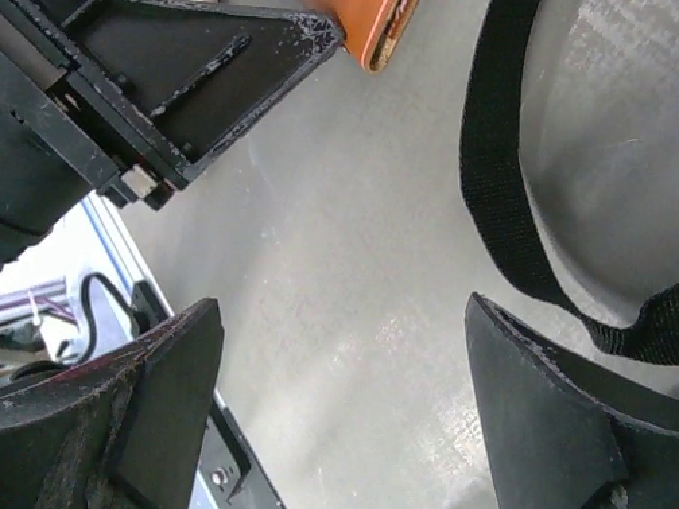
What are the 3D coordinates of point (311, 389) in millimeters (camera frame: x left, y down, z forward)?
(16, 79, 311)

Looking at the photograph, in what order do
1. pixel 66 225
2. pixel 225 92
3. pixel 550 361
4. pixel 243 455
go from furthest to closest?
pixel 66 225 > pixel 243 455 > pixel 225 92 > pixel 550 361

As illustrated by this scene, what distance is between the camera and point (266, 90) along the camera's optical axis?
19.0cm

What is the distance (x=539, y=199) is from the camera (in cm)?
16.7

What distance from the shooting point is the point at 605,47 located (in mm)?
139

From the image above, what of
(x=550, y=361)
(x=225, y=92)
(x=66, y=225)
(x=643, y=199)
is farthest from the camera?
(x=66, y=225)

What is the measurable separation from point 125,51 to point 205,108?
0.03 m

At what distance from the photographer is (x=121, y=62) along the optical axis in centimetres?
17.7

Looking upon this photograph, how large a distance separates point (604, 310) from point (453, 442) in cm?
9.9

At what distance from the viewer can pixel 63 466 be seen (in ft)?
0.22

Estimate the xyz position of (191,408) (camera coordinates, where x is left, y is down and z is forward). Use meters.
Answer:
(0.033, 0.034, 0.120)

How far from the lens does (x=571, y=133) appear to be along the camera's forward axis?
0.15m

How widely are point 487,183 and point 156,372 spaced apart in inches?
4.31

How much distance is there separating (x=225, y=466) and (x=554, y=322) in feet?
1.08

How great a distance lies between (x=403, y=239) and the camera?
22.0cm

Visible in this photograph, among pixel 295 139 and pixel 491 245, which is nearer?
pixel 491 245

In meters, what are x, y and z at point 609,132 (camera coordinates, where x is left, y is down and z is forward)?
(-0.076, -0.034, 0.145)

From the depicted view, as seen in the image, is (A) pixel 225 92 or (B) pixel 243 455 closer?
(A) pixel 225 92

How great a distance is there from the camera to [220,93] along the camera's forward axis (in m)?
0.19

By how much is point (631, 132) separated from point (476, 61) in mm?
47

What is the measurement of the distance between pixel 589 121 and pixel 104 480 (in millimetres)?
146

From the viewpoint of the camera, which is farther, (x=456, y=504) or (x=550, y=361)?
(x=456, y=504)

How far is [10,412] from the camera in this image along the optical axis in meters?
0.07
